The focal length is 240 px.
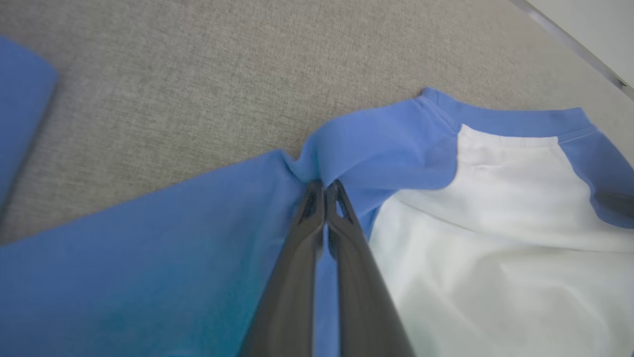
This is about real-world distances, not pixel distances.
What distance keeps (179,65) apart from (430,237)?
0.499ft

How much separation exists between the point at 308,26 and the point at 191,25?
0.058 metres

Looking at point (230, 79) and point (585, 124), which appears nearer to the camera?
point (230, 79)

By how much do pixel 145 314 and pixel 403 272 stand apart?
11.6cm

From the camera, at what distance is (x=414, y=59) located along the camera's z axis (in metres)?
0.151

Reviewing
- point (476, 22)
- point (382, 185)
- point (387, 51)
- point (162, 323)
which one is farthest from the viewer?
point (476, 22)

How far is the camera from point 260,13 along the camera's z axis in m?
0.124

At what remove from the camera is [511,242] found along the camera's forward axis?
15.3 centimetres

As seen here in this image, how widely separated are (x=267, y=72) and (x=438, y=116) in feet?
0.342

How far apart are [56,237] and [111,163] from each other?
1.27 inches

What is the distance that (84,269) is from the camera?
86mm

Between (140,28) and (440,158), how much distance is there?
0.544 ft

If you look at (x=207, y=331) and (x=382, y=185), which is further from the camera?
(x=382, y=185)

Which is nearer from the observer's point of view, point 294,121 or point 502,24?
point 294,121

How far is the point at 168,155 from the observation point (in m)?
0.099

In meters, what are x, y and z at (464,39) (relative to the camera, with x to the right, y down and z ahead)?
(0.109, -0.094, 0.174)

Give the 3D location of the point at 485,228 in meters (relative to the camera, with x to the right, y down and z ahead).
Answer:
(0.105, 0.037, 0.147)

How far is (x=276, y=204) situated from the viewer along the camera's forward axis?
0.353 ft

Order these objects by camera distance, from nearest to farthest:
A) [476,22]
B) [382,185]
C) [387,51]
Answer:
[382,185] → [387,51] → [476,22]

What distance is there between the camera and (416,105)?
0.142m

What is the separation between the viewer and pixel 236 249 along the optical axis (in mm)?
104

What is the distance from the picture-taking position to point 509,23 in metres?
0.204

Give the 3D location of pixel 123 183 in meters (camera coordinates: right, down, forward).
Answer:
(-0.073, 0.006, 0.092)
